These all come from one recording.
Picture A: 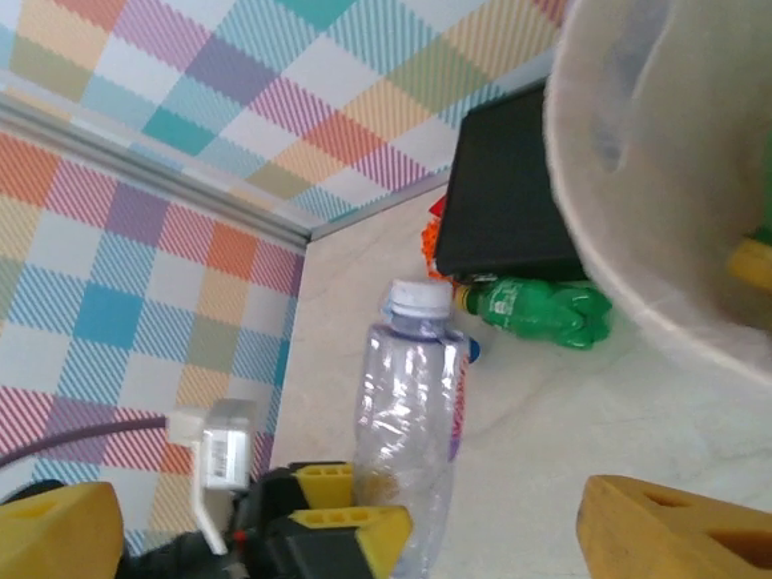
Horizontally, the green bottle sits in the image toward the right.
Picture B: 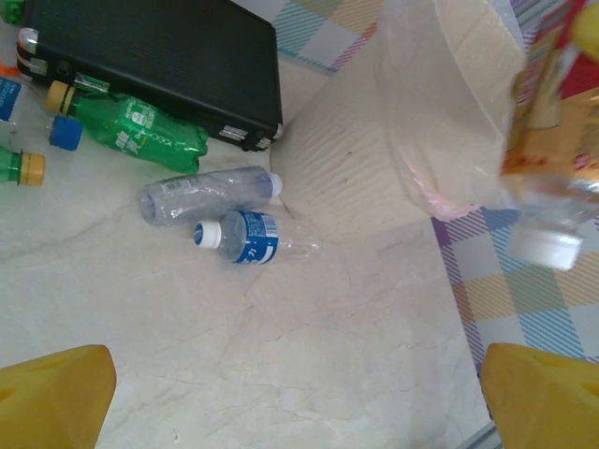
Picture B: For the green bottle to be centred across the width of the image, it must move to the right.
